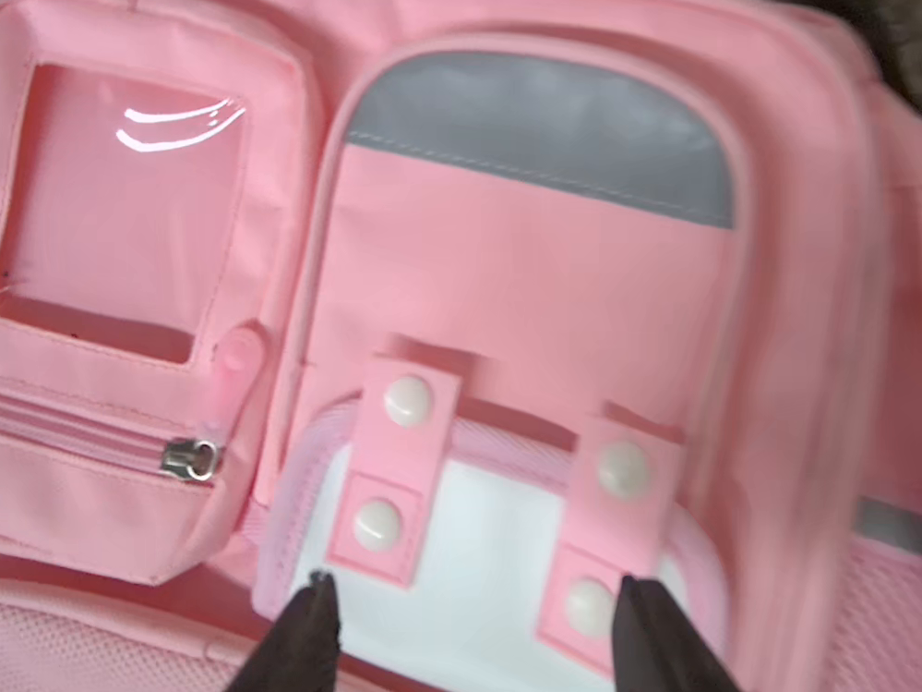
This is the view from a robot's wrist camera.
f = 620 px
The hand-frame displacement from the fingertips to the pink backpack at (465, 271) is 0.4 centimeters to the left, 1.0 centimeters up and 8.8 centimeters forward.
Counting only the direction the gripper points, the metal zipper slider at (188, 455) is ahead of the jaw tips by 7.1 centimeters.
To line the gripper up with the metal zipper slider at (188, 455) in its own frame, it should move 8.3 centimeters to the left and 3.7 centimeters down.
